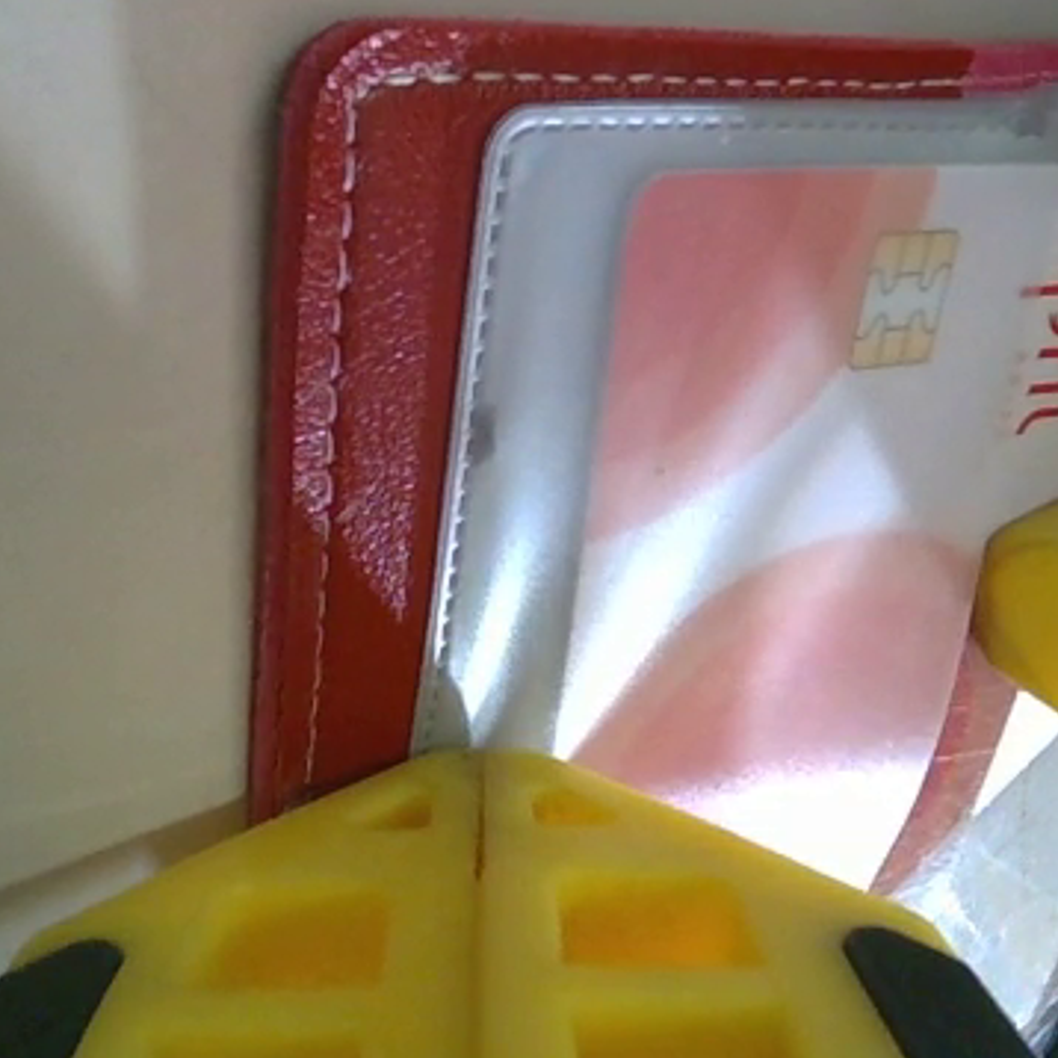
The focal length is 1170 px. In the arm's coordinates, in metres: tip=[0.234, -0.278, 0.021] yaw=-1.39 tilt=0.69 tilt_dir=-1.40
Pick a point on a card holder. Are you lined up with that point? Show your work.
Card holder: at (359, 412)
Going straight down, the gripper lands at: (448, 781)
Gap right in the image ≈ -0.009 m
Gap up in the image ≈ 0.040 m
Image right, in the arm's axes = (cos(yaw), sin(yaw)) = (cos(-1.39), sin(-1.39)) = (0.180, -0.984)
Image up, in the arm's axes = (-sin(yaw), cos(yaw)) = (0.984, 0.180)
Move = gap right · image right + gap up · image up = -0.009 · (0.180, -0.984) + 0.040 · (0.984, 0.180) = (0.038, 0.016) m
Goal = tip + move = (0.234, -0.278) + (0.038, 0.016) = (0.272, -0.262) m
Length of the move = √(0.038² + 0.016²) = 0.041 m
Lined up (within 0.02 m)? 0.041 ≥ 0.02, so no
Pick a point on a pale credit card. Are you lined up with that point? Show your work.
Pale credit card: at (817, 471)
Going straight down, the gripper lands at: (448, 781)
Gap right in the image ≈ 0.029 m
Gap up in the image ≈ 0.024 m
Image right, in the arm's axes = (cos(yaw), sin(yaw)) = (cos(-1.39), sin(-1.39)) = (0.180, -0.984)
Image up, in the arm's axes = (-sin(yaw), cos(yaw)) = (0.984, 0.180)
Move = gap right · image right + gap up · image up = 0.029 · (0.180, -0.984) + 0.024 · (0.984, 0.180) = (0.029, -0.024) m
Goal = tip + move = (0.234, -0.278) + (0.029, -0.024) = (0.263, -0.302) m
Length of the move = √(0.029² + (-0.024)²) = 0.038 m
Lined up (within 0.02 m)? 0.038 ≥ 0.02, so no
